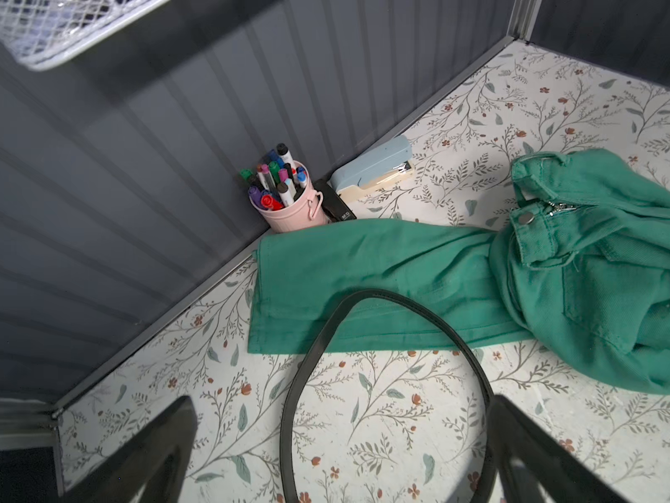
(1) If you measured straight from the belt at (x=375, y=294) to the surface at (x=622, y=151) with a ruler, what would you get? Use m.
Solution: 0.450m.
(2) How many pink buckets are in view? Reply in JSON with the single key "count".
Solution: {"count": 1}
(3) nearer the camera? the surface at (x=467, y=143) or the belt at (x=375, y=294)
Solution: The belt at (x=375, y=294).
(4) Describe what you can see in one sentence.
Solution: Green trousers lie on a white surface with a leafy floral print, with a black strap looped in front of them and a pink bucket of markers and a blue stapler beside a dark ribbed wall.
